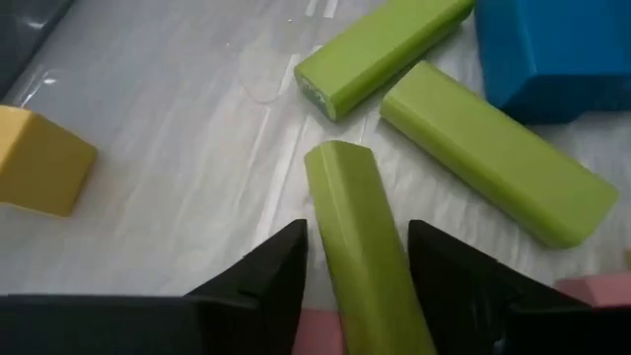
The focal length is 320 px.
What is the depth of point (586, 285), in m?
0.091
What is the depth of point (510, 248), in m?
0.105
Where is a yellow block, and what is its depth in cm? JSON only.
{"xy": [46, 157], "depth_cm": 10.6}
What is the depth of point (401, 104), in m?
0.107
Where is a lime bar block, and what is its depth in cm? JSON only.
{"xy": [386, 330], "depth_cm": 8.2}
